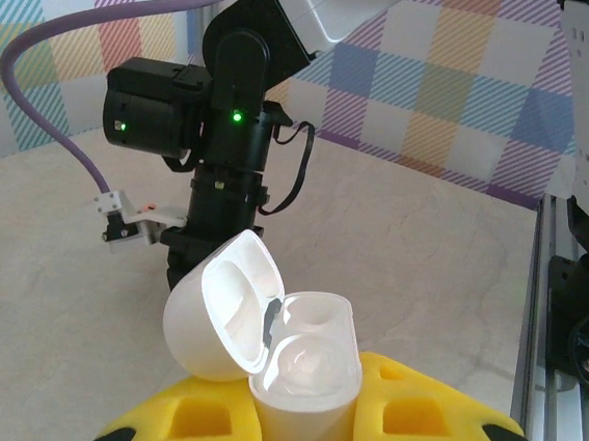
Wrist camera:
what's the gap in depth from the white charging case located at [301, 387] to the surface at [396, 152] ~740 mm
Is the surface at [73, 333] nearer to the point the photo was taken from than the surface at [525, 278]? Write 1 for yes and 0 for no. 1
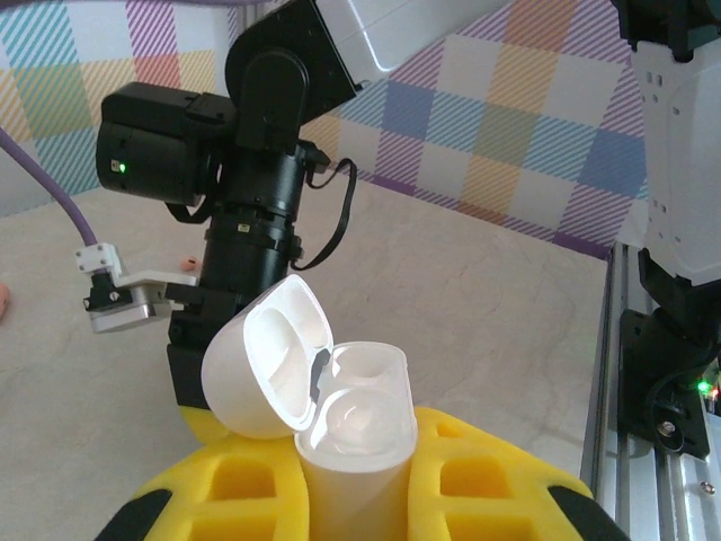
what's the gap in depth from the open white charging case located at [337, 418] to the surface at [36, 493] ~210 mm
Is the surface at [564, 358] nearer to the point the photo was taken from than the surface at [78, 351]? Write 1 for yes and 0 for no. 0
